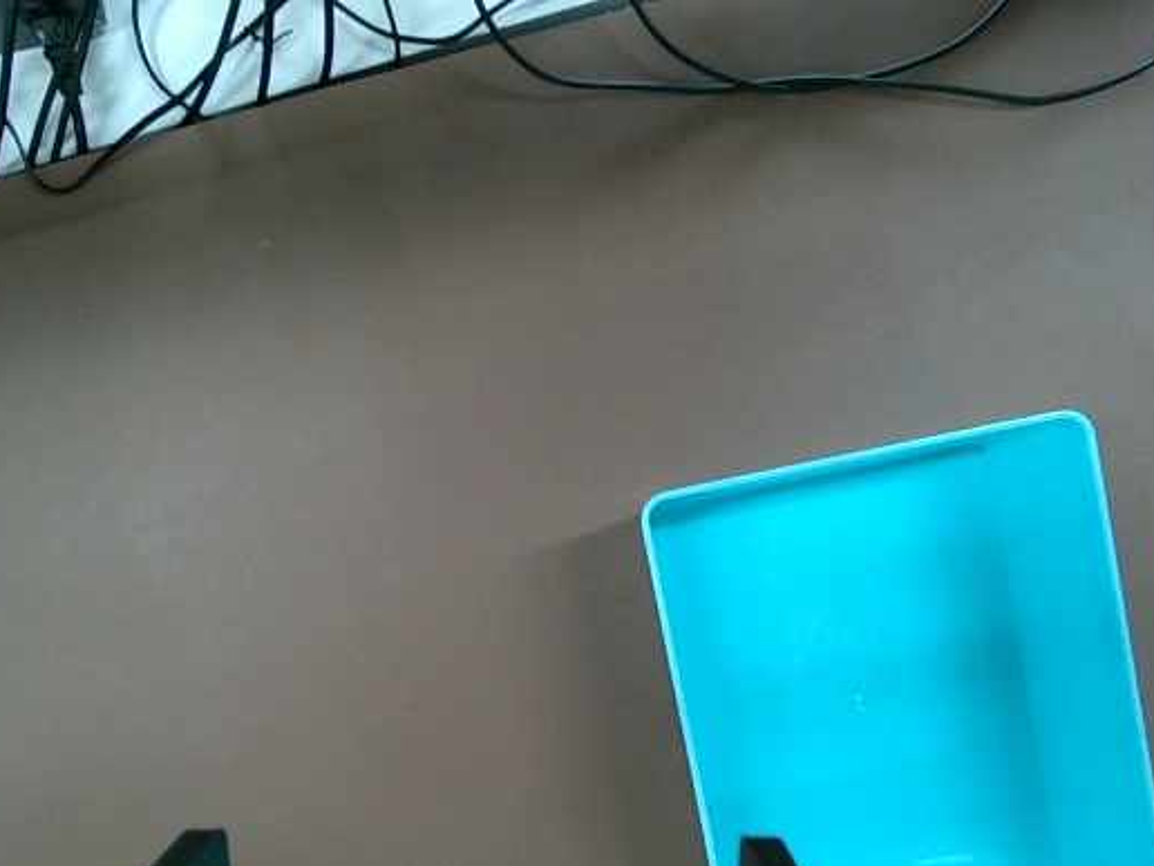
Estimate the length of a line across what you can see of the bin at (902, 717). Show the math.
Physical size ≈ 25.6 cm
Edges: (693, 781), (1139, 698)
Size in pixels = √((1139 - 693)² + (781 - 698)²) = 454 px
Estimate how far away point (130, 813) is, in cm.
58.0
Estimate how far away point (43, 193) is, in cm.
56.9
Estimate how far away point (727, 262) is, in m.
0.555
